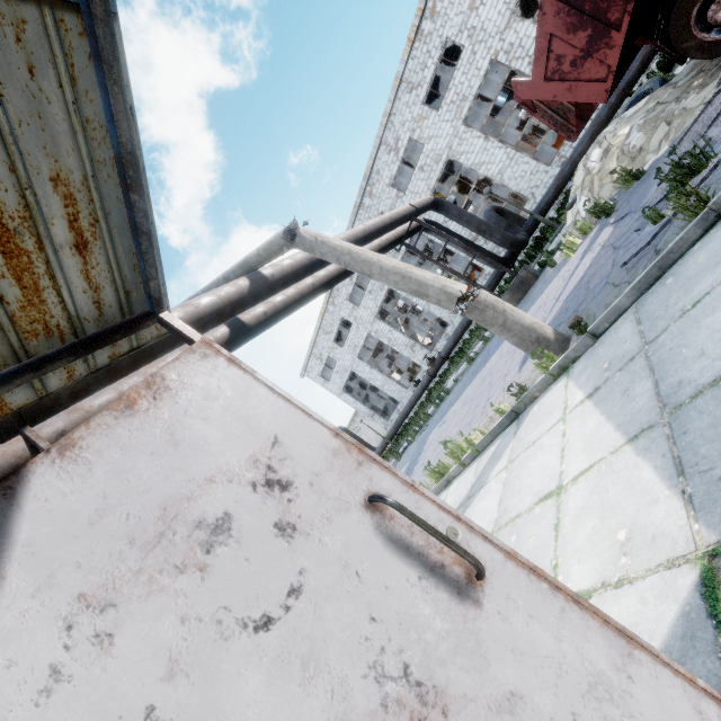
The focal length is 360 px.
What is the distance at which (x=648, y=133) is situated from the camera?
7047 mm

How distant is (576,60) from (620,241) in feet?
12.2

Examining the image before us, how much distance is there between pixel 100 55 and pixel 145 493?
167 cm

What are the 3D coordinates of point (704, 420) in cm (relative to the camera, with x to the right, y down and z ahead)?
(195, 34, 204)

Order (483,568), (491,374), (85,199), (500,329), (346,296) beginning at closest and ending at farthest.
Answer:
(483,568), (85,199), (500,329), (491,374), (346,296)

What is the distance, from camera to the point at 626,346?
11.2ft

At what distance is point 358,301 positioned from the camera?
126 feet

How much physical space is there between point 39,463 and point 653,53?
1891cm

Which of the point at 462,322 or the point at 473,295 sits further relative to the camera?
the point at 462,322

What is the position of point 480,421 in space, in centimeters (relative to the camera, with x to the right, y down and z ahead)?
(239, 122, 718)

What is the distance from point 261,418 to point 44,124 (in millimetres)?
1428

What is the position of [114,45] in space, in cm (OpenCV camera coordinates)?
(-97, -125, 143)

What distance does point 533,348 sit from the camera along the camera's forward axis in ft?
16.4

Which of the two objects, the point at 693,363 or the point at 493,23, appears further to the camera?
the point at 493,23

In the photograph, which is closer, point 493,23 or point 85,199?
point 85,199

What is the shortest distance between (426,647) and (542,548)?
86.6 inches

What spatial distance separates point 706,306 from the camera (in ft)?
8.69

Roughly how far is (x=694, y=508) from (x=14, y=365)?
3309 mm

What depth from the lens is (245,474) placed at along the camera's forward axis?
117 cm

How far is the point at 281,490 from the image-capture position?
3.82ft

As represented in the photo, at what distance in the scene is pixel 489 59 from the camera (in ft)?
57.7

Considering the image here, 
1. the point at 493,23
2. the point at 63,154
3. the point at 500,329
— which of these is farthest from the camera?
the point at 493,23

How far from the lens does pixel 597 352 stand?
3.97 metres
